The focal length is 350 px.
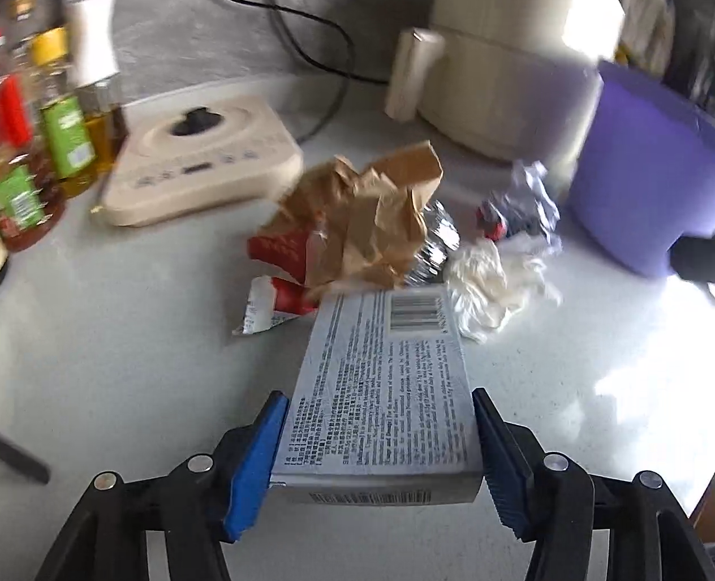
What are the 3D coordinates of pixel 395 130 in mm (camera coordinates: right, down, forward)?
(42, -188, 376)

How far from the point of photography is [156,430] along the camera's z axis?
0.14 meters

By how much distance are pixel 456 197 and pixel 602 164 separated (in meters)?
0.14

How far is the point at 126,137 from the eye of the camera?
1.013 ft

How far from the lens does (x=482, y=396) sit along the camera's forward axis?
0.340 ft

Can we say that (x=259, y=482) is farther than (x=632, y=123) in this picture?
No

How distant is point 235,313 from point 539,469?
6.62 inches

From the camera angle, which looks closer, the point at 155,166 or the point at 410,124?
the point at 155,166

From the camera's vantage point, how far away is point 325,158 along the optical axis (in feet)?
1.02

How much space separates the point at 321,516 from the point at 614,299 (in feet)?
0.85

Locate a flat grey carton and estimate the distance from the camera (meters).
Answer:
(385, 381), 0.118 meters

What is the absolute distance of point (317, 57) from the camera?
387mm

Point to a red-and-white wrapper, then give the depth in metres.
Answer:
(271, 308), 0.179 metres

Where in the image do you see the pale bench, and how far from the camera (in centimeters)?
[123,352], 16.3 centimeters

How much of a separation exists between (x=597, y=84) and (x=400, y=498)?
0.43 m

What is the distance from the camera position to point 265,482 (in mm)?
84

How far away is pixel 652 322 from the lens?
213 mm

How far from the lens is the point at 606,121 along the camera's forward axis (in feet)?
0.70

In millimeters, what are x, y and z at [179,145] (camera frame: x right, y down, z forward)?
(-168, -137, 277)

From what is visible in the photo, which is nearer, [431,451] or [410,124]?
[431,451]
